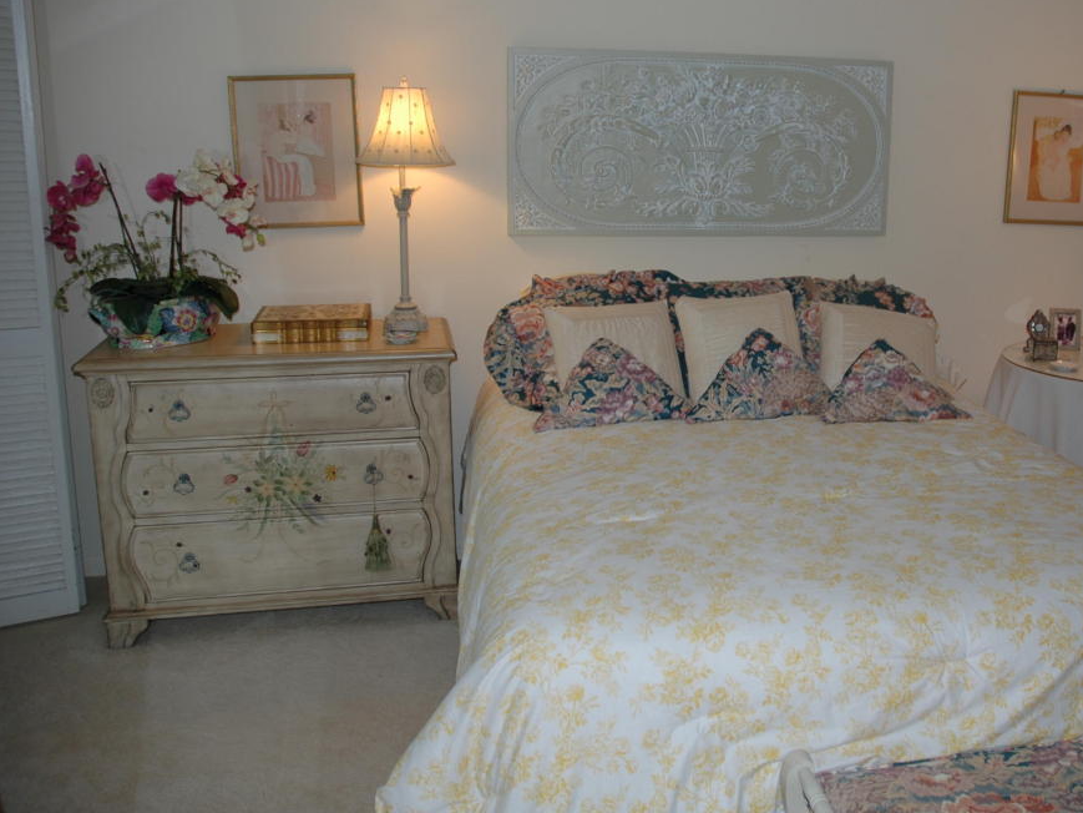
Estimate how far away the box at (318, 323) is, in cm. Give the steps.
Edge pixels: (250, 325), (371, 321)
True span ≈ 37.9 cm
Span in the image = √((371 − 250)² + (325 − 321)²) = 121 px
Focal length ≈ 1080 px
Depth = focal length × true span ÷ span in the image = 1080 × 37.9 ÷ 121 = 338.3 cm
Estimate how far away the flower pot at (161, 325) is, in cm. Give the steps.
Edge pixels: (89, 318), (221, 317)
True span ≈ 41.1 cm
Span in the image = √((221 − 89)² + (318 − 317)²) = 132 px
Depth = focal length × true span ÷ span in the image = 1080 × 41.1 ÷ 132 = 336.3 cm
